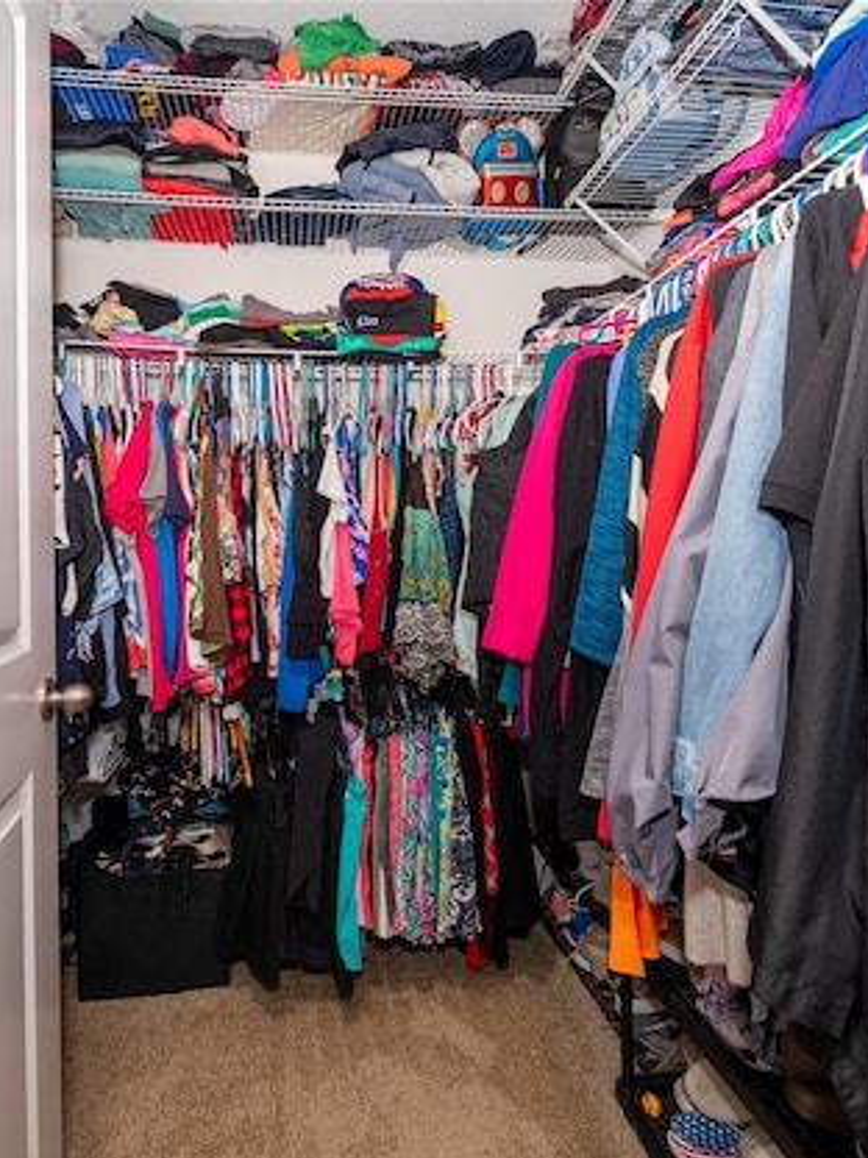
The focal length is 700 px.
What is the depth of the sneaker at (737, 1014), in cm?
100.2
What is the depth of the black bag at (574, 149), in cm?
174.0
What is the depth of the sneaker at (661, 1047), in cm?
149.0
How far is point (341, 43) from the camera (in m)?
1.752
